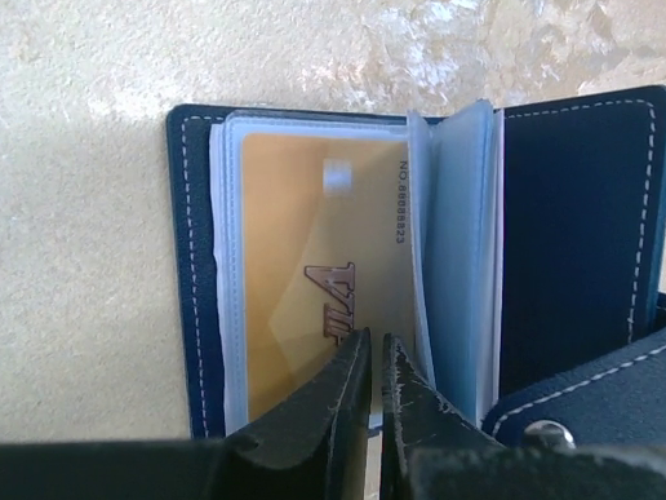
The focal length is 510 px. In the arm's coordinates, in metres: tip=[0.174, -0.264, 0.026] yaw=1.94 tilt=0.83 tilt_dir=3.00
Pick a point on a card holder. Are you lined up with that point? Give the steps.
Card holder: pixel (582, 244)
Where the gripper would land, going straight down: (370, 341)
Error right in the image: about 0.032 m
Error up in the image: about 0.032 m
Image right, in the arm's axes = (cos(yaw), sin(yaw)) = (cos(1.94), sin(1.94)) = (-0.361, 0.933)
Image up, in the arm's axes = (-sin(yaw), cos(yaw)) = (-0.933, -0.361)
Move = error right * image right + error up * image up = 0.032 * (-0.361, 0.933) + 0.032 * (-0.933, -0.361) = (-0.041, 0.018) m
Goal = tip + move = (0.174, -0.264) + (-0.041, 0.018) = (0.133, -0.246) m
Length of the move = sqrt((-0.041)^2 + 0.018^2) = 0.045 m
Lined up (within 0.02 m)? 0.045 >= 0.02, so no
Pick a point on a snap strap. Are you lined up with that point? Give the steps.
Snap strap: pixel (603, 380)
Where the gripper would land, going straight down: (370, 341)
Error right in the image: about 0.016 m
Error up in the image: about 0.009 m (measured in the arm's xy plane; from this camera angle, the point appears below the landing spot)
Image right, in the arm's axes = (cos(yaw), sin(yaw)) = (cos(1.94), sin(1.94)) = (-0.361, 0.933)
Image up, in the arm's axes = (-sin(yaw), cos(yaw)) = (-0.933, -0.361)
Move = error right * image right + error up * image up = 0.016 * (-0.361, 0.933) + 0.009 * (-0.933, -0.361) = (-0.014, 0.012) m
Goal = tip + move = (0.174, -0.264) + (-0.014, 0.012) = (0.160, -0.252) m
Length of the move = sqrt((-0.014)^2 + 0.012^2) = 0.018 m
Lined up (within 0.02 m)? 0.018 < 0.02, so yes
